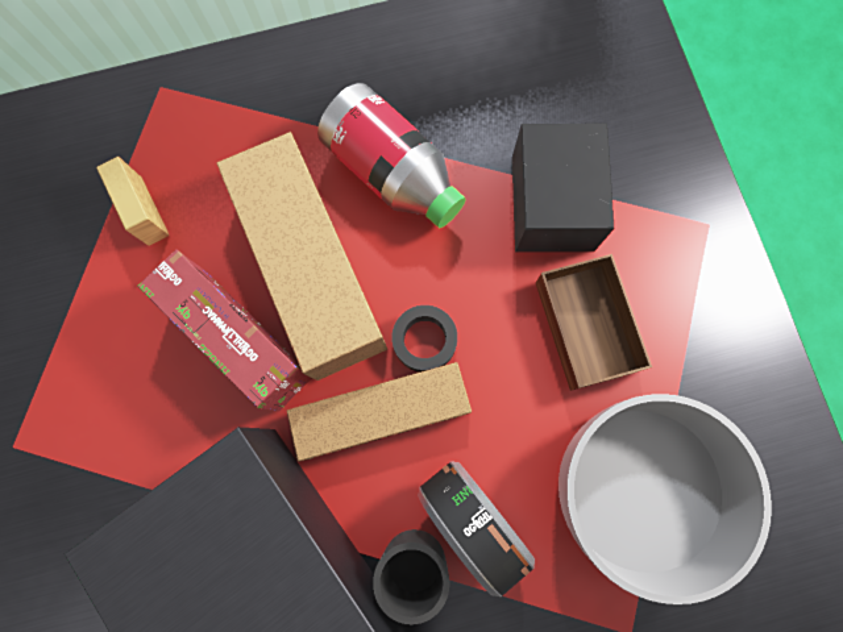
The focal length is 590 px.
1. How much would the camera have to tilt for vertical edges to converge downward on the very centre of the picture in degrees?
12°
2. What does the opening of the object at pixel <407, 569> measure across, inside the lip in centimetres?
3.9 cm
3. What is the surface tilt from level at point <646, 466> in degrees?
0°
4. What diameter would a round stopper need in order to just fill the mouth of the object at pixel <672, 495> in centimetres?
12.1 cm
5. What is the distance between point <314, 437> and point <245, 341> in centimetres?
8.4 cm
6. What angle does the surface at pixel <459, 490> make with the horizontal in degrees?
40°
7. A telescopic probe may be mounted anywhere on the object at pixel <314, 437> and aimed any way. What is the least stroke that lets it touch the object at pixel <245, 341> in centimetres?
0.8 cm
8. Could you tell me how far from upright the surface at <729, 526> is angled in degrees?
8°
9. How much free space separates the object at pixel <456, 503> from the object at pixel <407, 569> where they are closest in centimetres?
1.0 cm
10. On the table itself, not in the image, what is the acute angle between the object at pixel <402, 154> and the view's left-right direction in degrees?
45°
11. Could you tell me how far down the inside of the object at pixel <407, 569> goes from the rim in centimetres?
5.8 cm
